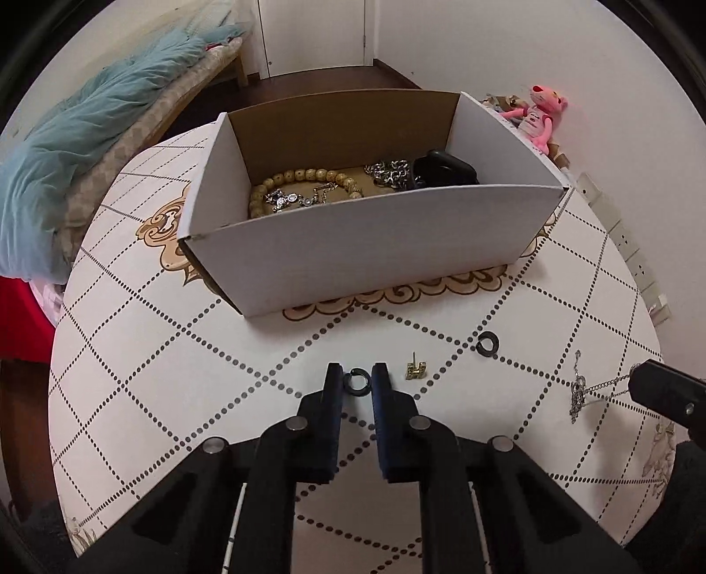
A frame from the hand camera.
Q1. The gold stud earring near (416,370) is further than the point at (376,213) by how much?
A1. by 34mm

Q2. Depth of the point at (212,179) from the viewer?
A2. Its depth is about 110mm.

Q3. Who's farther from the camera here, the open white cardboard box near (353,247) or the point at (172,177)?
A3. My answer is the point at (172,177).

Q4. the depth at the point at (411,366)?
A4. I'd estimate 131mm.

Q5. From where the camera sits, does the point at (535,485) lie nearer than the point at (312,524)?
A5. Yes.

